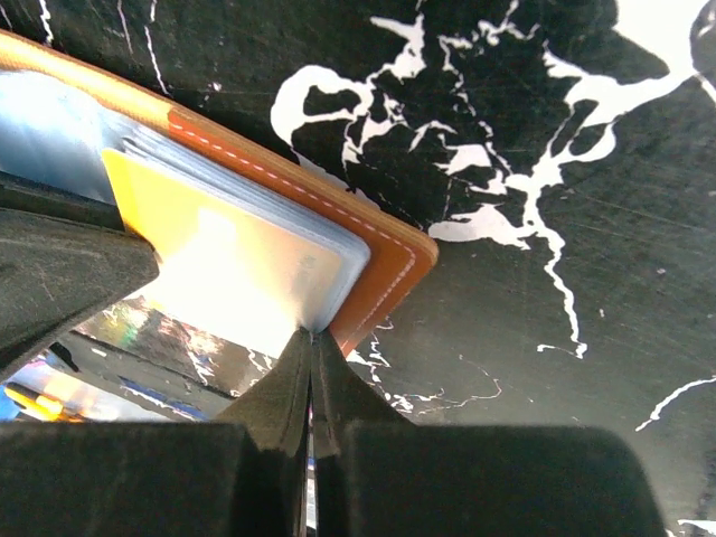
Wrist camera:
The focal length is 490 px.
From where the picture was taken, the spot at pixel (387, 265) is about 105 millimeters away.
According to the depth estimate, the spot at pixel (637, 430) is 139 millimeters from the camera.
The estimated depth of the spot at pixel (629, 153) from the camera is 73 millimeters.
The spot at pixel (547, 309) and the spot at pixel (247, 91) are 76 millimeters apart.
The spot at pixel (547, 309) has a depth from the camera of 108 millimeters.
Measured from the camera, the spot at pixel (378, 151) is 87 millimeters away.
